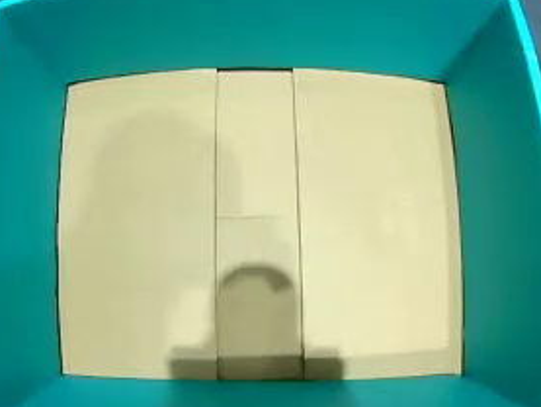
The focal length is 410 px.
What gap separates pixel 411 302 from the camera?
0.329m

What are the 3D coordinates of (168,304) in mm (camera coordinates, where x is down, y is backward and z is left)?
(81, -325, 84)

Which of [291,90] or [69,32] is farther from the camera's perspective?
[291,90]

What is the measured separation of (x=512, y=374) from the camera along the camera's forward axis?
0.239m

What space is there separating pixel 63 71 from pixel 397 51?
292 mm

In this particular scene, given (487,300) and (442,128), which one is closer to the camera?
(487,300)

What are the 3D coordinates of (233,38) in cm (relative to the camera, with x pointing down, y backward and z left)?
(-13.4, -31.5, 3.0)

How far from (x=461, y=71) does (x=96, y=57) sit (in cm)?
31.2

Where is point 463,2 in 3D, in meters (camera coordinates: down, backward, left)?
(-0.151, -0.251, -0.135)

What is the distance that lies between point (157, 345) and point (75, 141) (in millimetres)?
197

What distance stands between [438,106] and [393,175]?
0.086 m

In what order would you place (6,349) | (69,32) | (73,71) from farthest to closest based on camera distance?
(73,71) → (69,32) → (6,349)

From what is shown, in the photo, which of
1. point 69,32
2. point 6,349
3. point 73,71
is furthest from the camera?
point 73,71

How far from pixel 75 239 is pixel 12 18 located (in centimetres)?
19.7

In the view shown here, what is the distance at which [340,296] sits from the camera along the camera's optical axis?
0.328 meters

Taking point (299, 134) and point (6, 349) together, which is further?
point (299, 134)

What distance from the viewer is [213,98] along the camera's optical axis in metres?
0.355

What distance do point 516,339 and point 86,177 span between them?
36.9 centimetres

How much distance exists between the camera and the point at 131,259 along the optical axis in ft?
1.088

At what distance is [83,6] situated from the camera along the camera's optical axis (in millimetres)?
254

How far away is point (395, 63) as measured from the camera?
0.343 metres

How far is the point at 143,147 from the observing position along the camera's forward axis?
1.140ft

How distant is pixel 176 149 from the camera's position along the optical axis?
0.347 m
